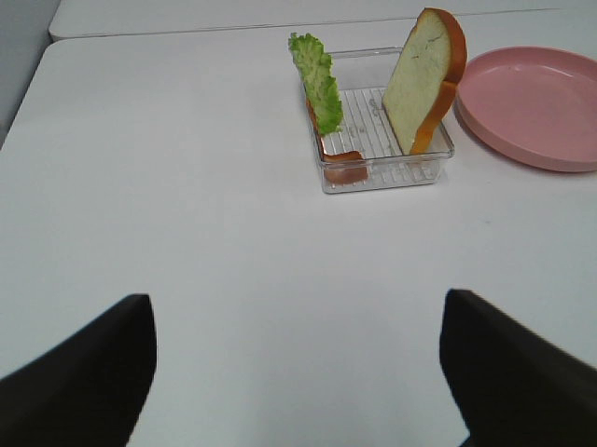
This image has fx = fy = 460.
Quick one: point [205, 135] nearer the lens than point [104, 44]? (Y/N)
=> Y
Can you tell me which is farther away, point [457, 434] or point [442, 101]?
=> point [442, 101]
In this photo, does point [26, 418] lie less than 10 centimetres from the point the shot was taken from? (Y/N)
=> Y
